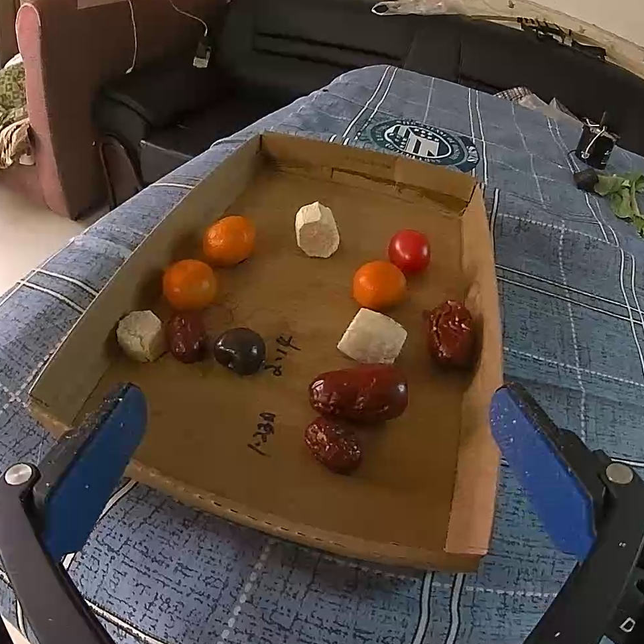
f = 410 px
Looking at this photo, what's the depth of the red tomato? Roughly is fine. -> I'd say 27 centimeters.
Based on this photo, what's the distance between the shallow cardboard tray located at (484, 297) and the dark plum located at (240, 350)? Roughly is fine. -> It comes to 15 centimeters.
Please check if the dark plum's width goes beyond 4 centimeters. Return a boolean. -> False
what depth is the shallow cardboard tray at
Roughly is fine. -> I'd estimate 24 centimeters.
